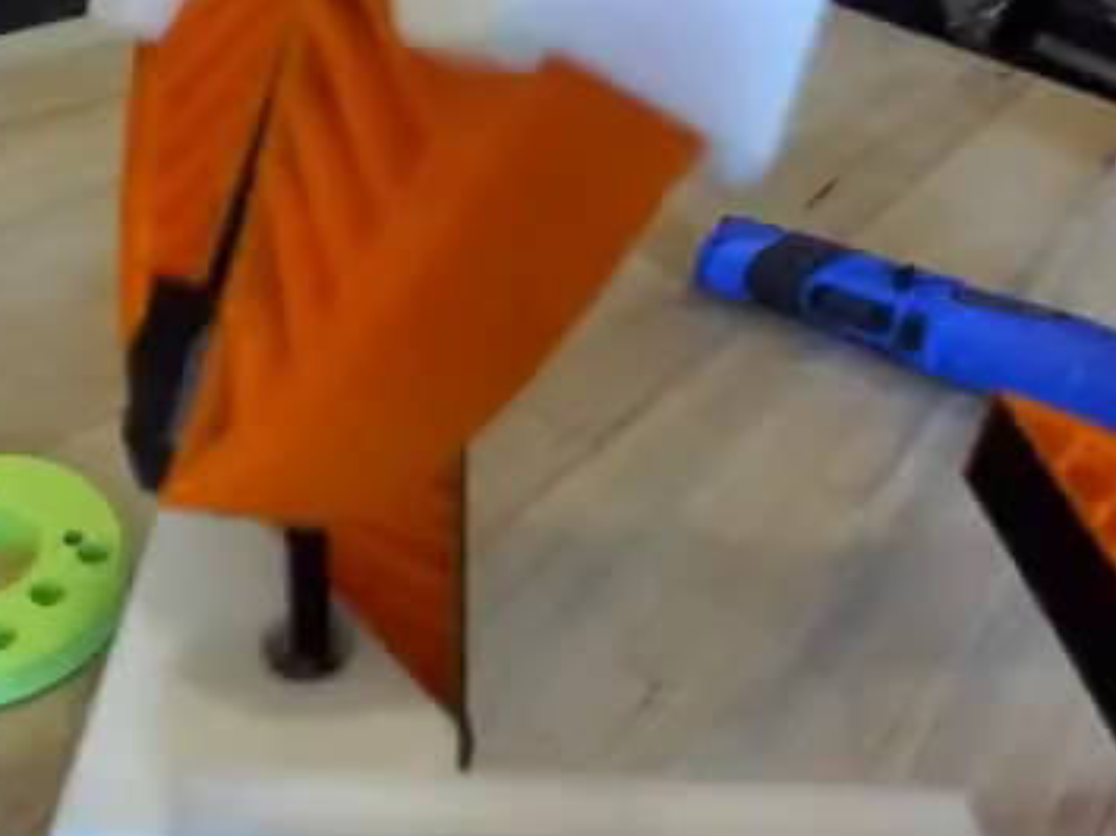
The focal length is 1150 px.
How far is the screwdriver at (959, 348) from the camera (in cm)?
50.5
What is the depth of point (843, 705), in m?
0.372
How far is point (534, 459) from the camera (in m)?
0.446
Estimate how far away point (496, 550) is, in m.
0.404
